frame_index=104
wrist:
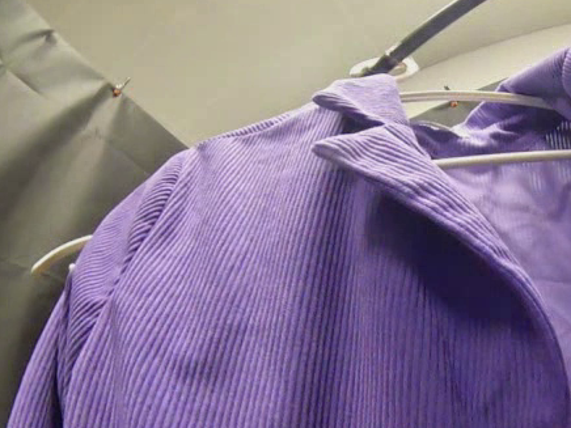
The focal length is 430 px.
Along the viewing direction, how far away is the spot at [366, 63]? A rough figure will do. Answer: approximately 0.4 metres
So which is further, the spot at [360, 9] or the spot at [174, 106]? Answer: the spot at [174, 106]
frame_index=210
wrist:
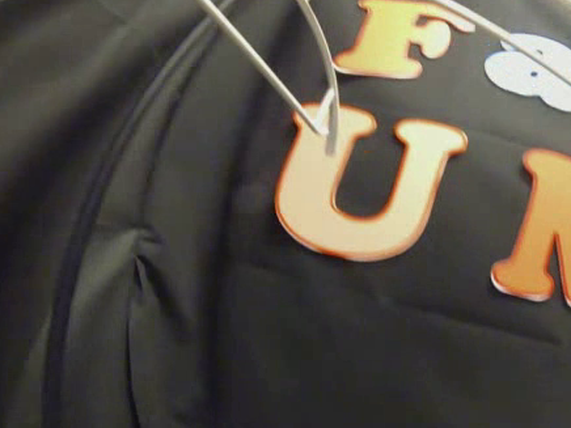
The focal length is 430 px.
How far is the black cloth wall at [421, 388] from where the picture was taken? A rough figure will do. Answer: approximately 0.6 metres
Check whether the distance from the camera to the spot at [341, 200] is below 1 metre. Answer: yep
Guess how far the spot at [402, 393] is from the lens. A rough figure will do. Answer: approximately 0.6 metres
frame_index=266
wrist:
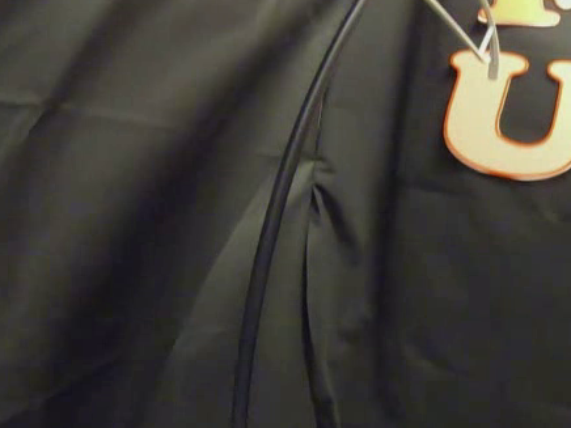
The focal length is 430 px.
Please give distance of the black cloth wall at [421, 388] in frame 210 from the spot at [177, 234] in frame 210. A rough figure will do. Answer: approximately 0.5 metres
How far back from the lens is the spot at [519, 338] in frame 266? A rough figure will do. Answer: approximately 0.6 metres
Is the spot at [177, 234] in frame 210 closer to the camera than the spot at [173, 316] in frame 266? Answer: nope
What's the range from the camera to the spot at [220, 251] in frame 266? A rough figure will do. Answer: approximately 0.6 metres
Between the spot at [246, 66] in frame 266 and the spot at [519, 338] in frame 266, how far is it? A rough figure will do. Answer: approximately 0.7 metres
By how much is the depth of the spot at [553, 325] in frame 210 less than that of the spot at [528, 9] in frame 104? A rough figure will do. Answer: 1.3 metres
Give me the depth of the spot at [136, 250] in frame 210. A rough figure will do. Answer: approximately 0.7 metres
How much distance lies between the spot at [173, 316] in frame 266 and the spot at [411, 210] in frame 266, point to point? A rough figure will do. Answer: approximately 0.5 metres
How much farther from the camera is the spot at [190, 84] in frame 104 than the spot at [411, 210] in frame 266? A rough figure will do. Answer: 1.5 metres
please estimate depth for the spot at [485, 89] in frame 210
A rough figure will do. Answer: approximately 0.7 metres
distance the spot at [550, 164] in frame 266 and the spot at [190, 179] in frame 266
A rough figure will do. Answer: approximately 0.6 metres
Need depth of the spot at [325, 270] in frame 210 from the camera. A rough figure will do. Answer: approximately 0.7 metres
